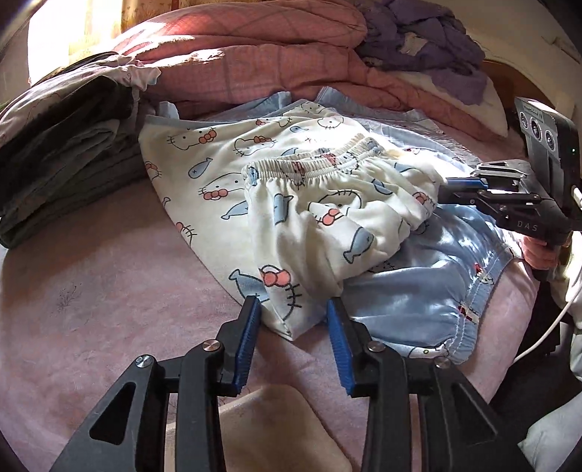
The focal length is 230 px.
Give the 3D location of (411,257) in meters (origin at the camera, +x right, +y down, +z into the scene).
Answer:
(0.087, 0.015, 0.150)

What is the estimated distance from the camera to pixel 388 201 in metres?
0.158

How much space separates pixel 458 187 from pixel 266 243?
0.584 ft

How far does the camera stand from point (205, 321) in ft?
0.390

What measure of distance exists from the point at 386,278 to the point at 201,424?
12.1 centimetres

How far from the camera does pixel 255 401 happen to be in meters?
0.089

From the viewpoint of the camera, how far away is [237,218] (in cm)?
17.1

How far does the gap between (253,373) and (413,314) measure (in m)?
0.098

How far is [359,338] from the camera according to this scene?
82 mm

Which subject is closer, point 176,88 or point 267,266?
point 267,266

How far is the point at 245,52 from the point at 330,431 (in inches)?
20.08

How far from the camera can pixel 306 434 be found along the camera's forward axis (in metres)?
0.080

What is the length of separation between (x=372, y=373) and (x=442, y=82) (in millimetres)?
722

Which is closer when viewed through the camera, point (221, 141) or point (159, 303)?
point (159, 303)

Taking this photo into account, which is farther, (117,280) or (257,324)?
(117,280)

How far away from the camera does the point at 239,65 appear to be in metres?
0.321

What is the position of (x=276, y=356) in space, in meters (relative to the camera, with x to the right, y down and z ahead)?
(-0.008, 0.064, 0.110)

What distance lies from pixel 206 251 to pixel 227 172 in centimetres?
9.6

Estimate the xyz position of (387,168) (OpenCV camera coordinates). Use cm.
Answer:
(7.7, -5.5, 16.8)

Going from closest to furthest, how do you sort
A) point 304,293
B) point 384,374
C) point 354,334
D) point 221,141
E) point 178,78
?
point 384,374 < point 354,334 < point 304,293 < point 221,141 < point 178,78

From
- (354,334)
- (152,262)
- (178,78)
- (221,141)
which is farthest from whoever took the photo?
(178,78)

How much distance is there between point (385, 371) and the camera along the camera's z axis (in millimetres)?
60

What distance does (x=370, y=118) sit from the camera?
16.62 inches
